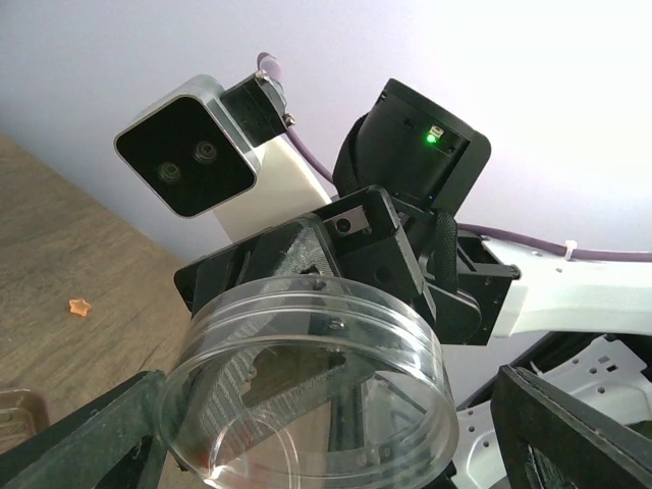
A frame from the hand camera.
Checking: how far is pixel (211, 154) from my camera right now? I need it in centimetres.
Maybe 14.4 centimetres.
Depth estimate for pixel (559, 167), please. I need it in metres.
The depth is 0.575 metres.
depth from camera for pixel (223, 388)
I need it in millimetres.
Estimated at 85 millimetres.
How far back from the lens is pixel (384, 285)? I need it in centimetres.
15.7 centimetres from the camera.
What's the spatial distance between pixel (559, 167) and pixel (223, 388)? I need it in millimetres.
~624 millimetres
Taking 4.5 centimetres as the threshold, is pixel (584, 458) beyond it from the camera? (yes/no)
Yes
